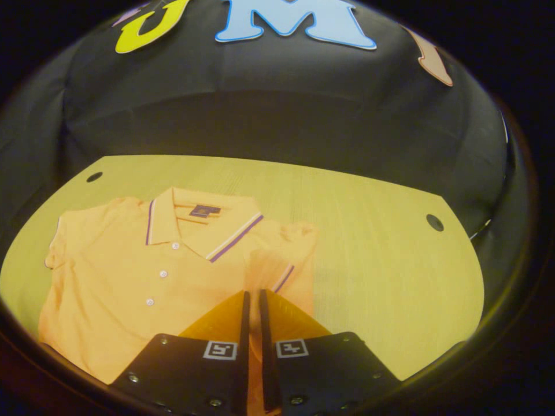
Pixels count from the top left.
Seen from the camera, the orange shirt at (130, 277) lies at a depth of 14.8 cm.
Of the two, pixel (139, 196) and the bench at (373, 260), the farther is pixel (139, 196).
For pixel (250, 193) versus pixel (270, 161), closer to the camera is pixel (250, 193).
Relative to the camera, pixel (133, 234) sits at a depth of 19.4 cm.
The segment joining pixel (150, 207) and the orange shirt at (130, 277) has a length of 13.0 cm.
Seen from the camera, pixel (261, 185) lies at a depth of 31.4 cm.
